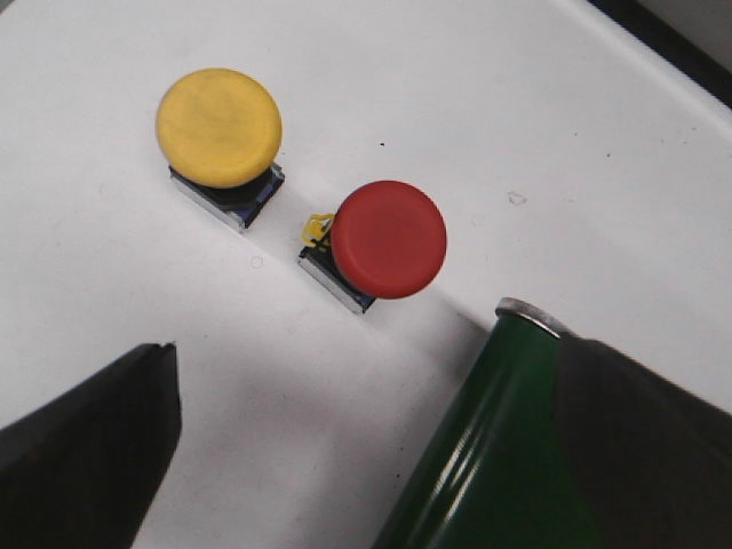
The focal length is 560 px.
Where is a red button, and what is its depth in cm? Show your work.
Location: (387, 233)
Edges: (388, 181), (388, 297)
Size in the image = 297 − 181 = 116 px
Physical size ≈ 3.8 cm
Depth = focal length × physical size ÷ size in the image = 560 × 3.8 ÷ 116 = 18.3 cm
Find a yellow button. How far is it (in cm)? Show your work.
Location: (220, 125)
Edges: (157, 128), (280, 128)
Size in the image = 280 − 157 = 123 px
Physical size ≈ 3.7 cm
Depth = focal length × physical size ÷ size in the image = 560 × 3.7 ÷ 123 = 16.8 cm
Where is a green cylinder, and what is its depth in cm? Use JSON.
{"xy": [492, 485], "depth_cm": 17.9}
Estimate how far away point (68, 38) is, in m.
0.24
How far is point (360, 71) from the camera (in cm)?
26.8
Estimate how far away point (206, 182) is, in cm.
17.5
